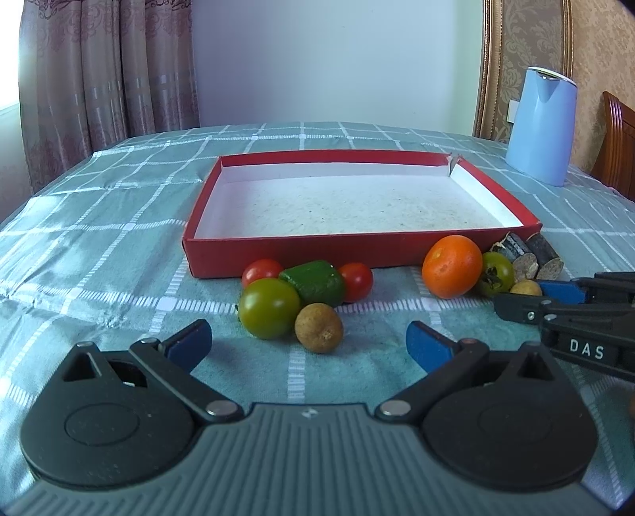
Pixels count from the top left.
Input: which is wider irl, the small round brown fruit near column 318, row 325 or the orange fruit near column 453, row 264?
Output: the orange fruit
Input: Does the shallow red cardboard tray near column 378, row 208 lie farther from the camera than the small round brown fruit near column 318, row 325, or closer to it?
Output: farther
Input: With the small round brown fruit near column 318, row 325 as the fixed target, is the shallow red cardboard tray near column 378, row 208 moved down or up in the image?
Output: down
